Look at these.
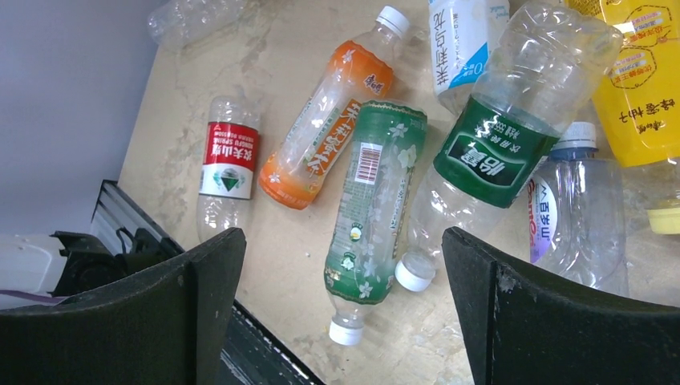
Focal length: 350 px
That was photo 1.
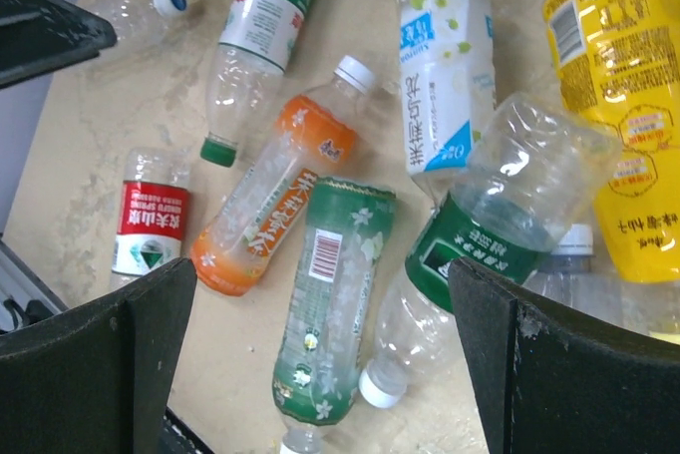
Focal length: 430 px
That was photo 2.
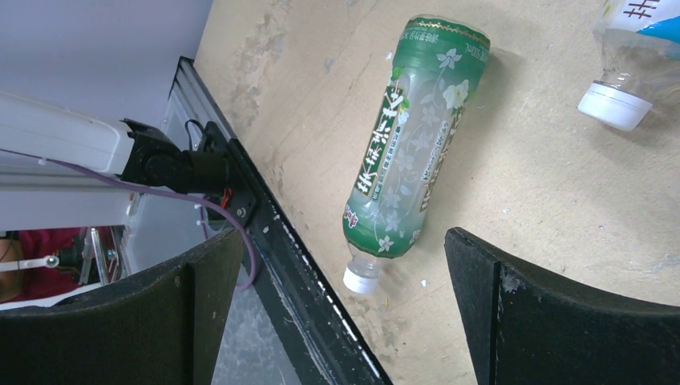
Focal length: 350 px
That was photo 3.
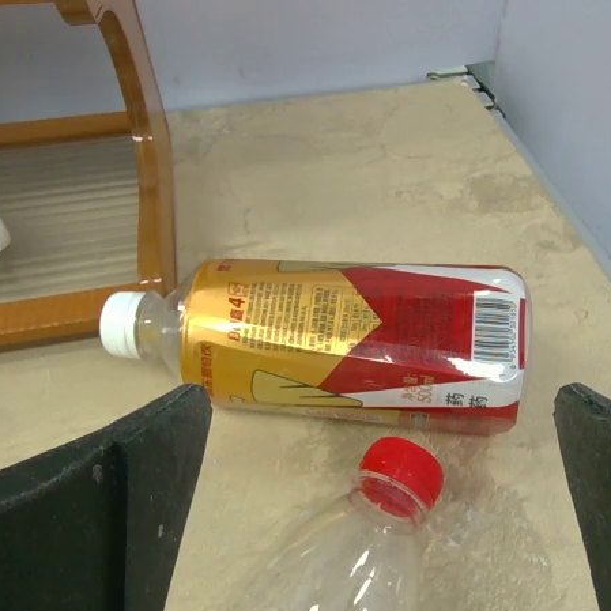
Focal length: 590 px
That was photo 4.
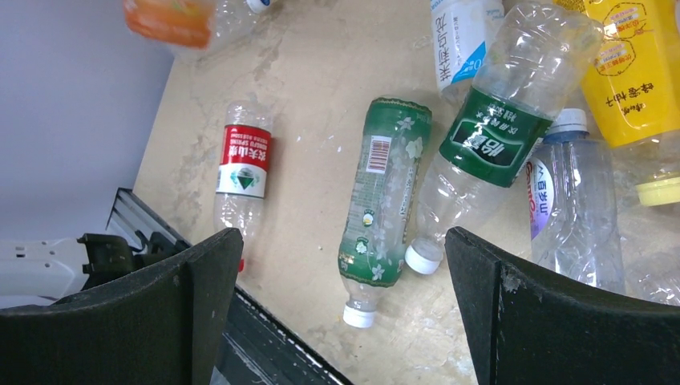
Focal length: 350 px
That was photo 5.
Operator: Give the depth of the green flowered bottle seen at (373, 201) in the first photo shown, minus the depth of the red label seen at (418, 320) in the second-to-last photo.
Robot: 0.064 m
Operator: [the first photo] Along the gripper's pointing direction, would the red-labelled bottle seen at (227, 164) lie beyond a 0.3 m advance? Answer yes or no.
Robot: no
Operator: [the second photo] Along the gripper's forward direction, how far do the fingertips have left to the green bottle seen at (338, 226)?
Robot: around 0.101 m
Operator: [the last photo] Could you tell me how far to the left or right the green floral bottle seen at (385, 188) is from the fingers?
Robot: right by 0.037 m
